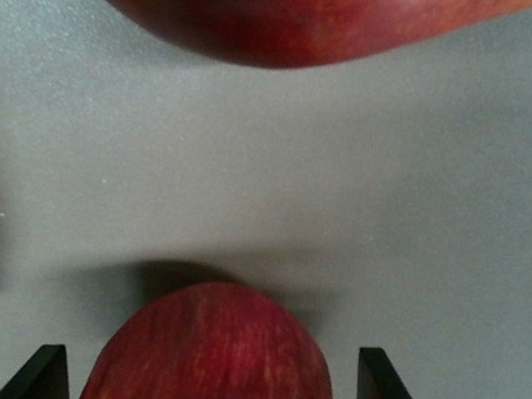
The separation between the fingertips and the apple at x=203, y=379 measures 0.057 metres.
